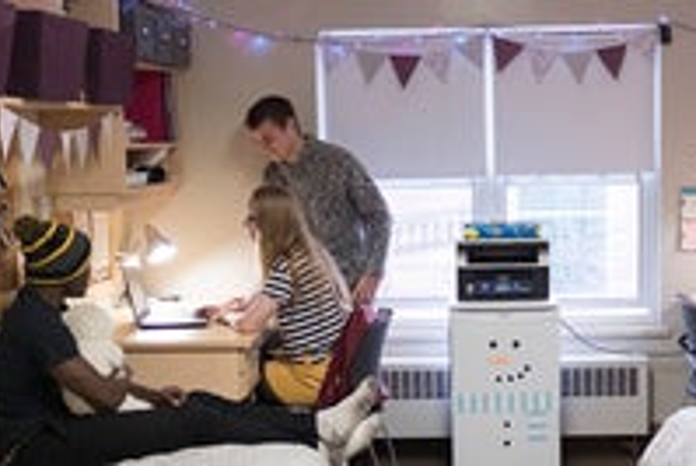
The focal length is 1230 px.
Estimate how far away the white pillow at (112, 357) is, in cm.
343.6
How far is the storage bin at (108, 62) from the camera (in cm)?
352.1
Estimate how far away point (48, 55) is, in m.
2.926
